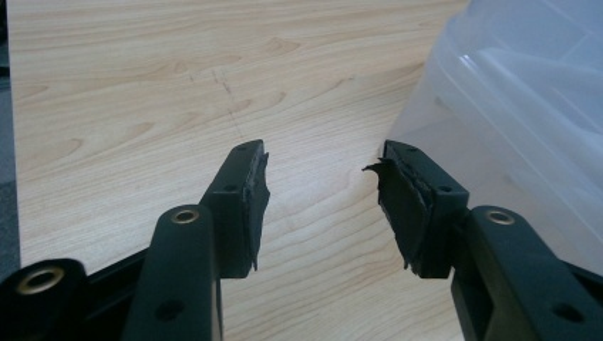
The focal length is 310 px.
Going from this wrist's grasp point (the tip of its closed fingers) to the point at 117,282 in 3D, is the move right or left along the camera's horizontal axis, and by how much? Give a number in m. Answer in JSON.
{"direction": "left", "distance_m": 0.044}

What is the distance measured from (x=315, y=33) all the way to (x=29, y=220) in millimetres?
304

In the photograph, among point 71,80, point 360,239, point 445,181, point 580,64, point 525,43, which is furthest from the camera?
point 71,80

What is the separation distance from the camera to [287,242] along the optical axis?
0.21 metres

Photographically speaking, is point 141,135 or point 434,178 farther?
point 141,135

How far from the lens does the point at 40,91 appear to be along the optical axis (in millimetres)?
245

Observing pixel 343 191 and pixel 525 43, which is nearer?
pixel 525 43

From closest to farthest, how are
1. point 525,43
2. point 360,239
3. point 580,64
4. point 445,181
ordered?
point 445,181, point 580,64, point 525,43, point 360,239

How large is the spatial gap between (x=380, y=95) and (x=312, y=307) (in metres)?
0.21

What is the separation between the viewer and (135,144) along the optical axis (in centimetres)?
23.4

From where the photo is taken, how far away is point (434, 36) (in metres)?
0.39

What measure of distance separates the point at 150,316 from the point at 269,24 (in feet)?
1.13

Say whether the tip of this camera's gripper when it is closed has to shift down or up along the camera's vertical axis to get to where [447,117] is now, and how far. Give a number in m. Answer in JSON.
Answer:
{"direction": "up", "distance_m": 0.027}

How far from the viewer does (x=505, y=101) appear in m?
0.16

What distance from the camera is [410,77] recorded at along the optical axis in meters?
0.33

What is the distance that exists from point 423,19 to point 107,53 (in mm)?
369

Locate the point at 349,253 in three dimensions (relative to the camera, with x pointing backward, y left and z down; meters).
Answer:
(-0.216, -0.033, 0.058)

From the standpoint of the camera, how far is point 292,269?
20.4cm

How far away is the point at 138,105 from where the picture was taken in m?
0.25

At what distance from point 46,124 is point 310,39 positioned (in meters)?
0.25

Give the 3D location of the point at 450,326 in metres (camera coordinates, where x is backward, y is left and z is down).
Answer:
(-0.201, -0.097, 0.102)

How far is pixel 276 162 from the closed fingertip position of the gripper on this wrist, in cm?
14.1

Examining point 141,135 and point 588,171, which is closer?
point 588,171

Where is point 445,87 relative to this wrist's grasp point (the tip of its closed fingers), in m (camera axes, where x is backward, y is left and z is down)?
(-0.069, -0.078, -0.043)

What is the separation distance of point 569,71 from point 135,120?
10.79 inches

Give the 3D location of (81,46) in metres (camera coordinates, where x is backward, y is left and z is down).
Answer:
(-0.278, 0.200, -0.113)

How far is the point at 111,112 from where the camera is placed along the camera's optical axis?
0.25m
